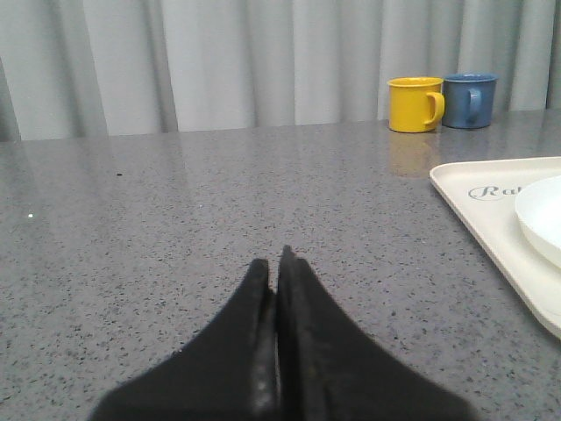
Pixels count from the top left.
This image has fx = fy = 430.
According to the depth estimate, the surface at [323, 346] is 2.9 inches from the camera.
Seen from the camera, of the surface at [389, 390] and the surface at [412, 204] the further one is the surface at [412, 204].
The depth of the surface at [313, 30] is 26.1 inches.
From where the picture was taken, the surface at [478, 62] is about 26.2 inches away.
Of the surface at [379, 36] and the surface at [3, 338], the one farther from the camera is the surface at [379, 36].
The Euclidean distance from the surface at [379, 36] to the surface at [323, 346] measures 26.3 inches.
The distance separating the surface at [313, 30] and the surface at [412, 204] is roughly 15.2 inches.
